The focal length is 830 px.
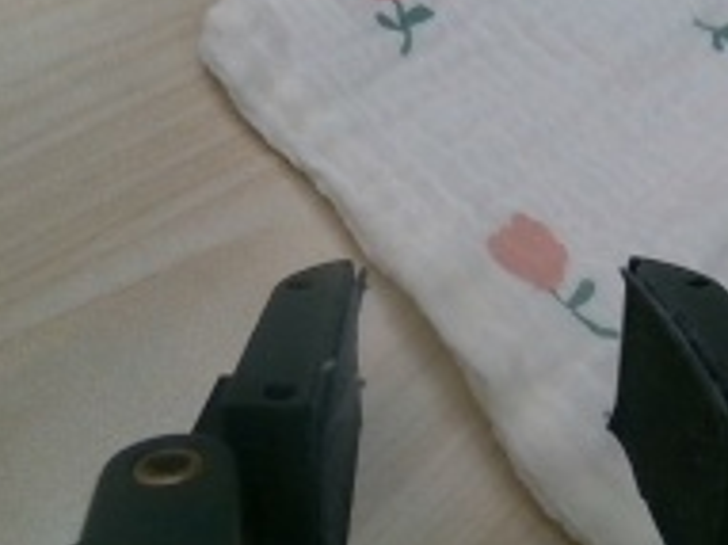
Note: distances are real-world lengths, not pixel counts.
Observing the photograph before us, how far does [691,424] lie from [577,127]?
10.5 cm

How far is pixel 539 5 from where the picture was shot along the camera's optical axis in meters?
0.188

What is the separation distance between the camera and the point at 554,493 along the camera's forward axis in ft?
0.434

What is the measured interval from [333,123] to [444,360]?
0.169 ft

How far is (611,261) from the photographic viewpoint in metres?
0.157

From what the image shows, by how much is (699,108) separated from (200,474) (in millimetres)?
155

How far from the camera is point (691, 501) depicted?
0.078 meters

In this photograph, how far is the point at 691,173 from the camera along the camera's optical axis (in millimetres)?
172

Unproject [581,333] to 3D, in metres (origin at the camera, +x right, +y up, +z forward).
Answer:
(0.040, -0.011, 0.148)

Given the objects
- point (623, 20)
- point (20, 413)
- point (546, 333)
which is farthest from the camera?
point (623, 20)

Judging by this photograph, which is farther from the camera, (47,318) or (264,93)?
(264,93)

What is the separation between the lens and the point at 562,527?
131 millimetres

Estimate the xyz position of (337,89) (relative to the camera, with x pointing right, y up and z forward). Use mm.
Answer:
(-5, 36, 164)

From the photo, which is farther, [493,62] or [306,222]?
[493,62]

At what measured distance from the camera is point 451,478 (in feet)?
0.431

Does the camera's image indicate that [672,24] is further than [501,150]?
Yes

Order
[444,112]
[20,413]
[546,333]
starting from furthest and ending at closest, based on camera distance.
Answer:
1. [444,112]
2. [546,333]
3. [20,413]

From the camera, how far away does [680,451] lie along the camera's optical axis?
80 millimetres

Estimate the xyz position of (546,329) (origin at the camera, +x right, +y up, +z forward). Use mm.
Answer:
(33, -10, 147)

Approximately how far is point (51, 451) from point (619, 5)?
0.156 m

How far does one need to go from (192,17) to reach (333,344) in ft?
0.370

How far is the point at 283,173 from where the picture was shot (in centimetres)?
15.4

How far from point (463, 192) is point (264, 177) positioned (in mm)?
38
